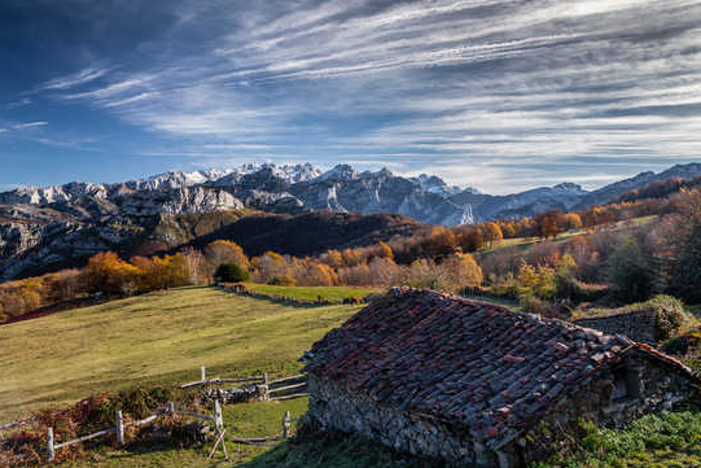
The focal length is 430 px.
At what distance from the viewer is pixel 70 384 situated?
27663mm

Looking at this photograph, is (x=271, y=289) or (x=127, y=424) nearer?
(x=127, y=424)

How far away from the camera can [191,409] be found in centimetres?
1988

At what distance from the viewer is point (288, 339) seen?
114ft

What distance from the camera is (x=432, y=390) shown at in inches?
364

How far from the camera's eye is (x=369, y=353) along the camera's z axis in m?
11.9

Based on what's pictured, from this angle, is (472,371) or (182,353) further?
(182,353)

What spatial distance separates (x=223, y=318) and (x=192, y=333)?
19.4 feet

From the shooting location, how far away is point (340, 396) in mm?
12136

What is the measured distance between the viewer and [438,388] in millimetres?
9214

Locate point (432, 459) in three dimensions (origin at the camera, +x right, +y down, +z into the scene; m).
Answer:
(1.73, 4.77, 8.92)

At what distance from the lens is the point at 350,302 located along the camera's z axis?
50.5 m

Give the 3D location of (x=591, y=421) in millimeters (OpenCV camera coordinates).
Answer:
(4846, 3786, 8383)

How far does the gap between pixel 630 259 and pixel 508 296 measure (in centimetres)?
1521

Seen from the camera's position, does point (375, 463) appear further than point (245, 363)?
No

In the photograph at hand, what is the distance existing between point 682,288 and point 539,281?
17.2m

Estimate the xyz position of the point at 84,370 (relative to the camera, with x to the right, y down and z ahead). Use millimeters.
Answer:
(-19261, 9920, 31509)

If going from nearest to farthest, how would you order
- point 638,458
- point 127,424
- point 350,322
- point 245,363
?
point 638,458
point 350,322
point 127,424
point 245,363

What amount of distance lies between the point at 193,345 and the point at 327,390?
26710 mm

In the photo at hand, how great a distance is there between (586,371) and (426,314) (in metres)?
5.05

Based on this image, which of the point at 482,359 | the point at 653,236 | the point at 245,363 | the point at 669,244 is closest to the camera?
the point at 482,359

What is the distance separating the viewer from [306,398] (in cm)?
2258

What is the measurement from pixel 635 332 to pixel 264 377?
19691 mm
